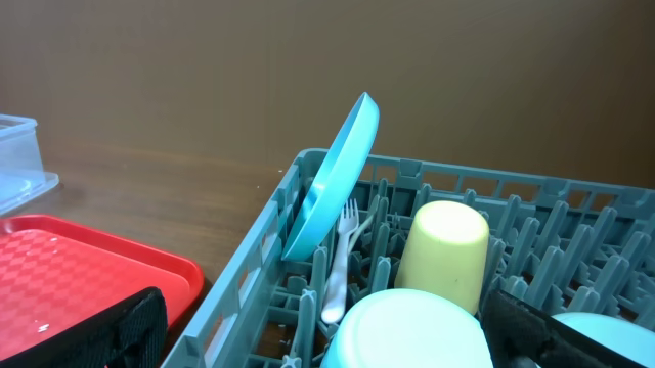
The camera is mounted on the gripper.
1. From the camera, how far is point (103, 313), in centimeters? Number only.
7.4
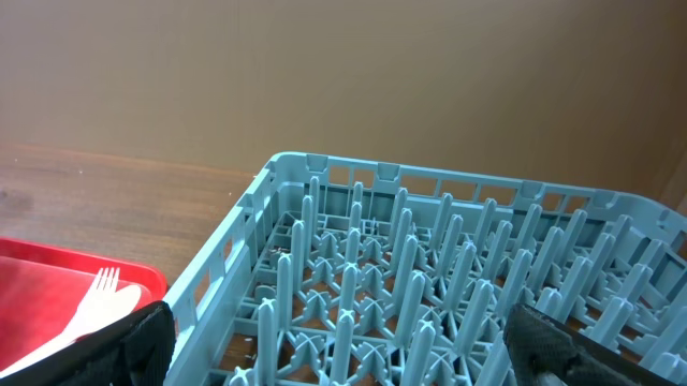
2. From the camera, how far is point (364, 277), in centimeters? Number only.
37.3
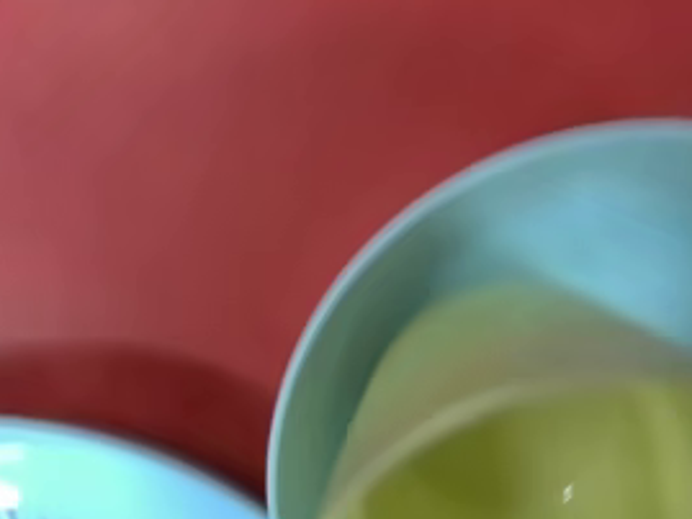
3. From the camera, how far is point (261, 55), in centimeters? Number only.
17.1
